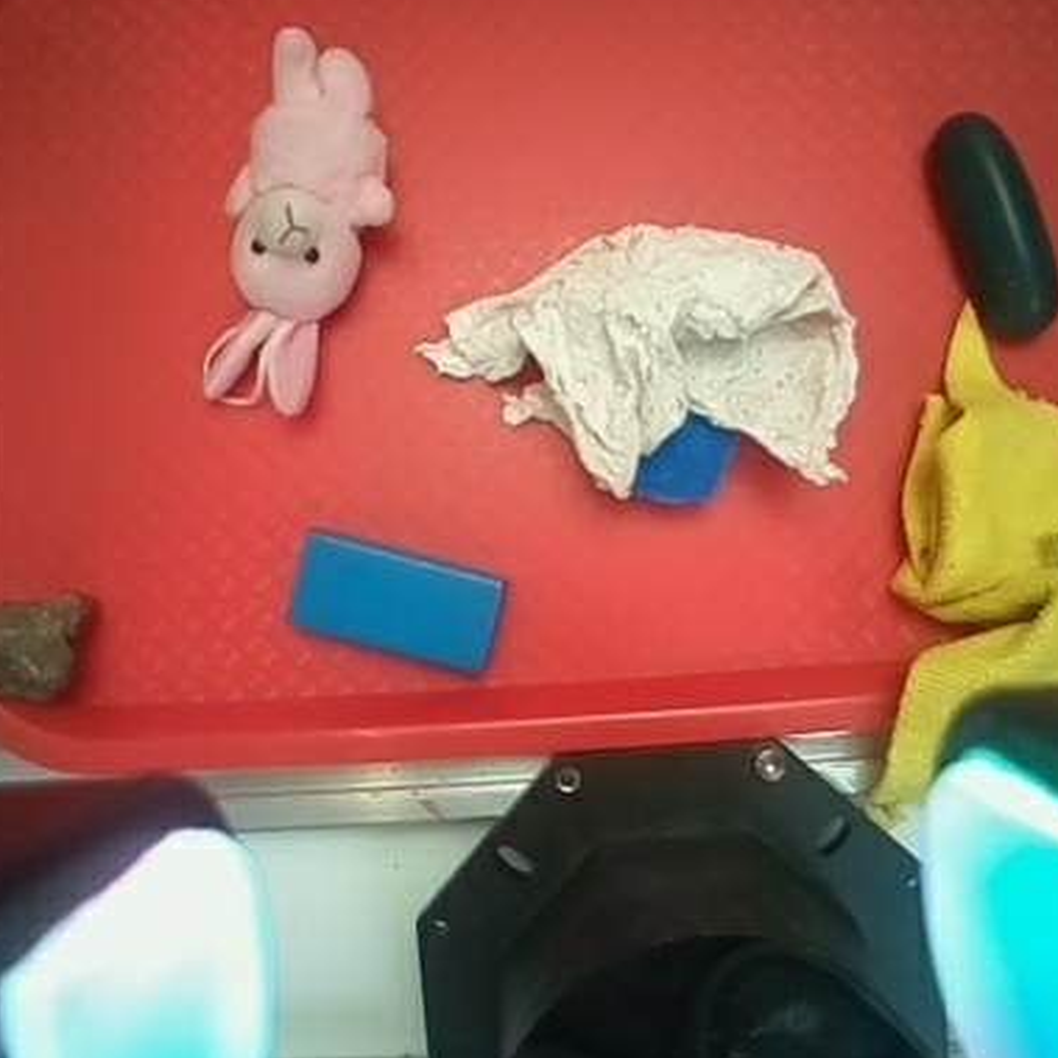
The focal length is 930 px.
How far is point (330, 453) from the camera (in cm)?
28.6
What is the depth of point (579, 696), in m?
0.278
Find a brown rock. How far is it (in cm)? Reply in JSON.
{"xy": [23, 643], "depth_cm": 26.2}
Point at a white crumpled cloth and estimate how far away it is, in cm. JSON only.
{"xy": [668, 339], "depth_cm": 25.1}
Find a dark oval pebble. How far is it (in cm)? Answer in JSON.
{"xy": [995, 221], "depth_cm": 27.8}
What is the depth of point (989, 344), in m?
0.293
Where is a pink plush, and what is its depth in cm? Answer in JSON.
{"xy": [300, 216], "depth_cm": 26.0}
